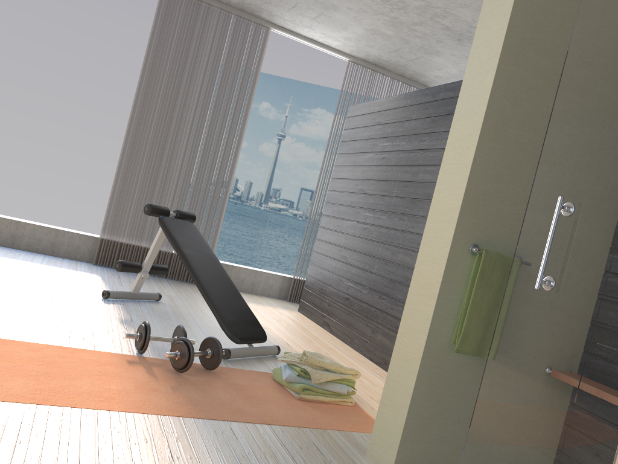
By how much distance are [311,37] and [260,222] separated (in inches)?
1176

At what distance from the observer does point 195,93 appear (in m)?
5.28

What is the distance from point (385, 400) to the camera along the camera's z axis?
89.7 inches

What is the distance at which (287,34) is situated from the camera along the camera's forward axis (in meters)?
5.55

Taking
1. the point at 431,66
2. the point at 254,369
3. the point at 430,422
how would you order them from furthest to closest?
the point at 431,66 > the point at 254,369 > the point at 430,422

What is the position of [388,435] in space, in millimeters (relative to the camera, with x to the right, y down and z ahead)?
(327, 837, 2205)

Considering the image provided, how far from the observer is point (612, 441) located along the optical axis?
54.9 inches

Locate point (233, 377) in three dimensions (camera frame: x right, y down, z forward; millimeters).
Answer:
(-397, 770, 2827)

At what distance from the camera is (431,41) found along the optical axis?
16.0ft

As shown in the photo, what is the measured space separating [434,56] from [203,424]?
14.0 ft

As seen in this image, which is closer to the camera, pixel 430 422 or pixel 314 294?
pixel 430 422

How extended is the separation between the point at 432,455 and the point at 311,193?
3283cm

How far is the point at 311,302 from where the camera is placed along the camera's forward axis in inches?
204

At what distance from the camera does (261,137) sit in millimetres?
35288

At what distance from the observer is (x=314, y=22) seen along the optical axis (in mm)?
5109

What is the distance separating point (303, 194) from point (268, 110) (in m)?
6.00

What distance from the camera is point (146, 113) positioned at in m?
5.14

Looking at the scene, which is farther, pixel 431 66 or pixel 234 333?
pixel 431 66

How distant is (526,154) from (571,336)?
90 centimetres

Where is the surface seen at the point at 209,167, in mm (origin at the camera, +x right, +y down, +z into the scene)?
(-1001, -654, 5396)

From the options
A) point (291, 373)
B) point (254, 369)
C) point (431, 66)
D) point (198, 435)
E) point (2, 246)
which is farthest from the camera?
point (431, 66)

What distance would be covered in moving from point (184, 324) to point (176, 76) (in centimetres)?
266

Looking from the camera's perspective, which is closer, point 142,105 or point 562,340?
point 562,340
